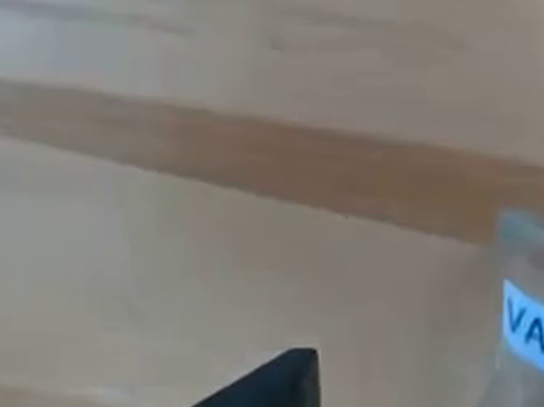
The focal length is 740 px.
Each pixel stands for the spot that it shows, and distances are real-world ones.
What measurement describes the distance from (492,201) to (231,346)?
0.170 ft

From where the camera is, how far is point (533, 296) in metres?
0.113

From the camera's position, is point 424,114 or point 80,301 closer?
point 424,114

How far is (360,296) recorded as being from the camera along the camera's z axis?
0.124 meters

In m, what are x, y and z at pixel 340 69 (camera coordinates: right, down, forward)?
(0.011, -0.021, 0.116)

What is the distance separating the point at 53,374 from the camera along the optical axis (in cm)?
13.9

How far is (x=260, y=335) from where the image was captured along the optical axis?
0.130 m

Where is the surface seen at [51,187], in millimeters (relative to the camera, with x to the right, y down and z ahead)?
(-34, -2, 130)

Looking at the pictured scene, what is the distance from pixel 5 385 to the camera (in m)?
0.142

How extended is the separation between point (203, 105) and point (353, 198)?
0.027 m

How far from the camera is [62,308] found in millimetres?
136

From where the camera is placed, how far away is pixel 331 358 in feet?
0.422

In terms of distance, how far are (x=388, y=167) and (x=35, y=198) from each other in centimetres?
5.7

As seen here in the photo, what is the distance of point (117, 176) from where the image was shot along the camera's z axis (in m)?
0.127

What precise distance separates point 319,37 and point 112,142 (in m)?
0.037

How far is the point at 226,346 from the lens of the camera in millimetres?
132

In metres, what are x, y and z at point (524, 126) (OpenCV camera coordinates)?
(0.039, -0.012, 0.112)

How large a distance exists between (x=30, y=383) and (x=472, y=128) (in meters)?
0.089
